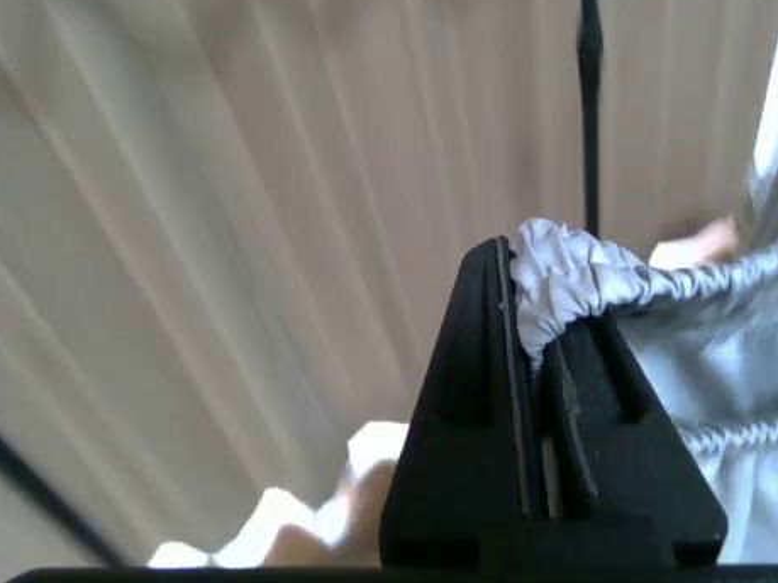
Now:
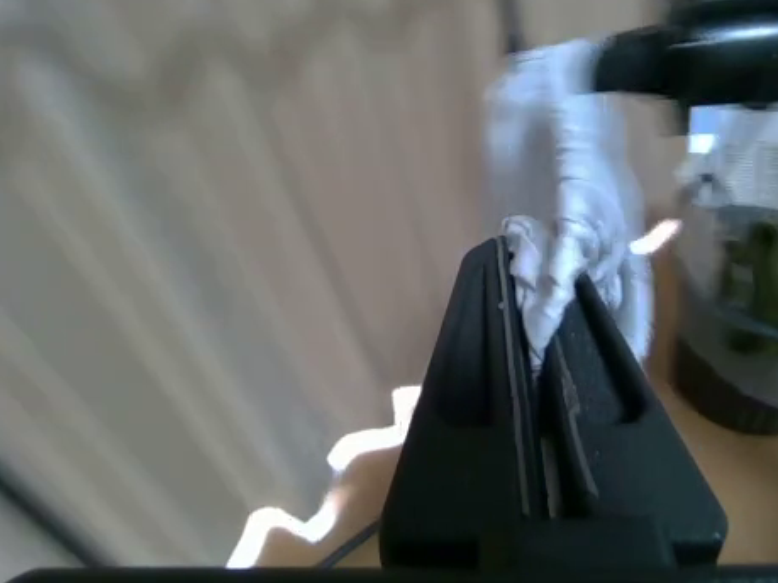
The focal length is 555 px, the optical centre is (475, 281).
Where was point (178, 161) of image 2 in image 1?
[215, 129]
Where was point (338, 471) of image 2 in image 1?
[352, 459]
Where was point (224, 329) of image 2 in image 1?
[250, 309]
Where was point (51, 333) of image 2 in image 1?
[73, 300]
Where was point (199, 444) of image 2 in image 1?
[215, 423]
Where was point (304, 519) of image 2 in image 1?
[315, 505]
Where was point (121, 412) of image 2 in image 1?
[138, 386]
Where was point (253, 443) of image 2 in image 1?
[270, 426]
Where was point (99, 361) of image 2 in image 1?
[119, 333]
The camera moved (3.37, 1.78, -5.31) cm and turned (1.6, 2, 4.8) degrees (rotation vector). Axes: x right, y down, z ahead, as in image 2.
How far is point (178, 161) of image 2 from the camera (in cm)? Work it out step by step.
In image 1: (215, 129)
Lens distortion: small
Corrected for the turn = (215, 129) rotated by (-1.6, -2, -4.8) degrees = (181, 166)
Disparity in y = 166 - 161 = 5 px, too small to triangulate
Depth by eye ~ 77.9 cm
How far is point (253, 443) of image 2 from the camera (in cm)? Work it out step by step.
In image 1: (270, 426)
Lens distortion: small
Corrected for the turn = (270, 426) rotated by (-1.6, -2, -4.8) degrees = (260, 463)
Disparity in y = 463 - 443 = 20 px
Pixels from centre = 463 - 281 = 182 px
Depth = (focal length * move down - pixels from centre * move ahead) / disparity = (555 * 1.78 - 182 * (-5.31)) / 20 = (987.9 - (-966.42)) / 20 = 1954.32 / 20 = 97.7 cm
